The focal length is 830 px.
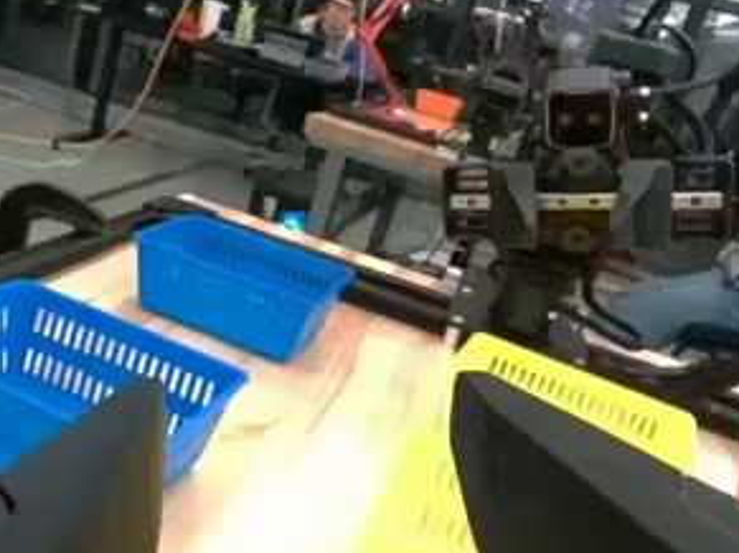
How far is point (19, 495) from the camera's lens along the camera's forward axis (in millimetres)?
68

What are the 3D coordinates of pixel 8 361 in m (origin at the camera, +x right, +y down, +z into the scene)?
(-0.208, 0.049, 0.449)

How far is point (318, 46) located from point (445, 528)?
3559 millimetres

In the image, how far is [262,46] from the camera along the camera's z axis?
375.0cm

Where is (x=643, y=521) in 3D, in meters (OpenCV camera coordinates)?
(0.022, 0.020, 0.071)

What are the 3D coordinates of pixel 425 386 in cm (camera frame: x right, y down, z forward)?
(3.9, 8.3, 63.8)

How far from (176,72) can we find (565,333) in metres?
3.975

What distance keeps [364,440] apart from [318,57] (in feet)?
11.153

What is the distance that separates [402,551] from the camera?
1.132ft

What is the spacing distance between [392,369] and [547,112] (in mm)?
220

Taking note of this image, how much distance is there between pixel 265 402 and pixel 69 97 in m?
4.483

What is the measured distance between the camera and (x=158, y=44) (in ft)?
12.671

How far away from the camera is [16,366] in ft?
1.483

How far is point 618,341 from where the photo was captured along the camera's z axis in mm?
829

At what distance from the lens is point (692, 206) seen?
0.574 m

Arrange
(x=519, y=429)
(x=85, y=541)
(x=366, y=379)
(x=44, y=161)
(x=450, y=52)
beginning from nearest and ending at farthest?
(x=85, y=541)
(x=519, y=429)
(x=366, y=379)
(x=450, y=52)
(x=44, y=161)

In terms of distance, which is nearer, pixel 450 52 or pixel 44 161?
pixel 450 52

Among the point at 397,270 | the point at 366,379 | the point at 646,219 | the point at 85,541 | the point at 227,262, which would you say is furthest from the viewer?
the point at 397,270

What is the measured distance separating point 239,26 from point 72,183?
1.080m

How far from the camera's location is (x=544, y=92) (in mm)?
596

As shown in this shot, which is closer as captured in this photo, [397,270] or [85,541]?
[85,541]

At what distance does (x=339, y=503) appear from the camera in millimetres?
446

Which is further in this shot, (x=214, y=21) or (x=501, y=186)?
(x=214, y=21)
